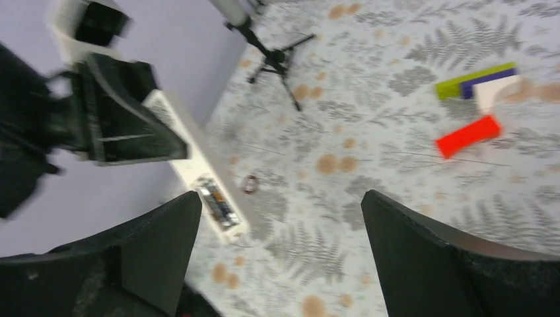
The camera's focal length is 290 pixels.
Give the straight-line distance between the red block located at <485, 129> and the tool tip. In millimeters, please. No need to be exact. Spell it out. three hundred forty-eight millimetres
